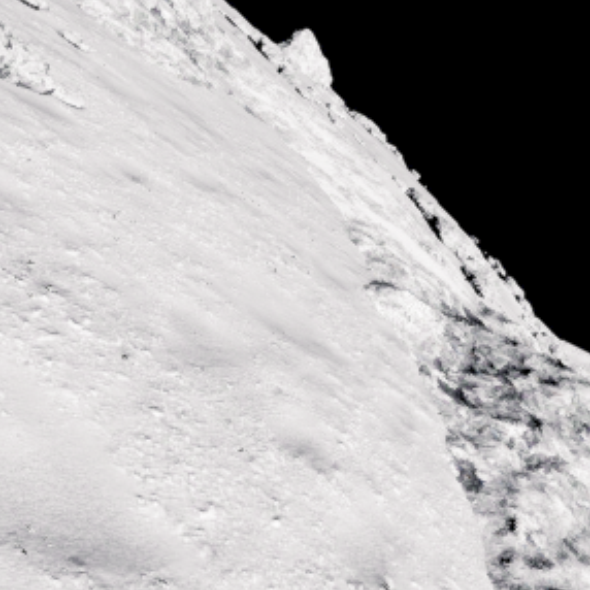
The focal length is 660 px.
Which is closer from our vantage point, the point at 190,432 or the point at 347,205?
the point at 190,432

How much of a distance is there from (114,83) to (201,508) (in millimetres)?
8250

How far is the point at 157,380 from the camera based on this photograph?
16.8ft

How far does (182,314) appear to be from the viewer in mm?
6234

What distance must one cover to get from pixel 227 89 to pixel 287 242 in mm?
7079

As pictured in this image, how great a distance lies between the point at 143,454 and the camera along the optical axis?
14.2 ft

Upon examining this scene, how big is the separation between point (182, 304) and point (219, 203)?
10.8 feet

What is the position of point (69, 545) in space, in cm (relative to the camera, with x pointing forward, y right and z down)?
(342, -115, 131)

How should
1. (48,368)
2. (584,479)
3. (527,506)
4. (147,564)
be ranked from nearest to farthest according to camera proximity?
(147,564), (48,368), (527,506), (584,479)

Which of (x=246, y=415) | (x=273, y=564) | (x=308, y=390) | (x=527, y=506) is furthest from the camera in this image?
(x=527, y=506)

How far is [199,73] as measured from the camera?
15.0m

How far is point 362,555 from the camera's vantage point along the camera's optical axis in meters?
4.83

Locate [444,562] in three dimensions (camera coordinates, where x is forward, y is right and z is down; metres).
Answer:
(5.57, 1.35, 2.42)

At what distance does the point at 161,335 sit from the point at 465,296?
10.4 metres

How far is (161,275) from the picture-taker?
666 centimetres

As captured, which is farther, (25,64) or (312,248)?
(312,248)

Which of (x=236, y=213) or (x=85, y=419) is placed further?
(x=236, y=213)

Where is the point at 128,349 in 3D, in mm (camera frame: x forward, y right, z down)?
(5242, -1242, 458)

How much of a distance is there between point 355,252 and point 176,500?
8.36 m

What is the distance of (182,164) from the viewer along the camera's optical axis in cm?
980

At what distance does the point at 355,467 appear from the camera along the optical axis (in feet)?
19.2

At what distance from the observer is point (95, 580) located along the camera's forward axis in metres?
3.32

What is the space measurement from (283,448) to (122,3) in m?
11.9
